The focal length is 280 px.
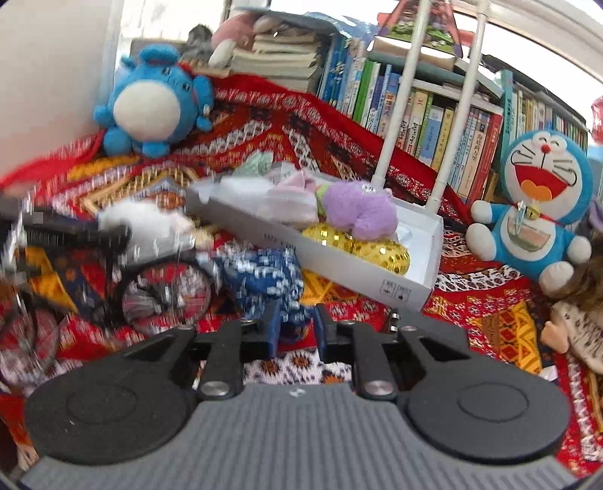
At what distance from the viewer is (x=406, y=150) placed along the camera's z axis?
0.48 meters

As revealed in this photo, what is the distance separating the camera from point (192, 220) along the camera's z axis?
0.32 m

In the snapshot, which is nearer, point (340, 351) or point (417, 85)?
point (340, 351)

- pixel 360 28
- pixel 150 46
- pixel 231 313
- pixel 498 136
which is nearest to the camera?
pixel 231 313

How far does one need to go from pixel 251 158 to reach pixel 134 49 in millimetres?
486

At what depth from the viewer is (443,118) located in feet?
1.45

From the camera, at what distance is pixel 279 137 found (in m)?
0.52

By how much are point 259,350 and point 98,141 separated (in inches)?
23.22

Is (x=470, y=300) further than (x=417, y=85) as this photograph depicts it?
No

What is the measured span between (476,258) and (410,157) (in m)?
0.21

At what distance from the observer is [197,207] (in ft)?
1.06

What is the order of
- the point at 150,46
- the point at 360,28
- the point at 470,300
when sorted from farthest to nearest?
the point at 360,28, the point at 150,46, the point at 470,300

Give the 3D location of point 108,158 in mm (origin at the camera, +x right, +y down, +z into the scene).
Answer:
(-392, -169, 467)

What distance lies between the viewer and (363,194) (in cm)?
27.4

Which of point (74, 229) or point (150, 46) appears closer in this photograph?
point (74, 229)

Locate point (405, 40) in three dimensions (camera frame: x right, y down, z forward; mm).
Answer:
(221, -409, 436)

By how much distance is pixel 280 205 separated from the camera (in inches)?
11.07

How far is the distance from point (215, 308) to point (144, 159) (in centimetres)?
44.1

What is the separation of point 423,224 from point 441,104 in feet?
0.79

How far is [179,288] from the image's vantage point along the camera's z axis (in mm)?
161

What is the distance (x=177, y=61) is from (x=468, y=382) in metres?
0.66

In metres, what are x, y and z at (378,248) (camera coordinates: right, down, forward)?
(0.076, 0.007, 0.258)

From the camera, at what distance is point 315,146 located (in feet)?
1.67
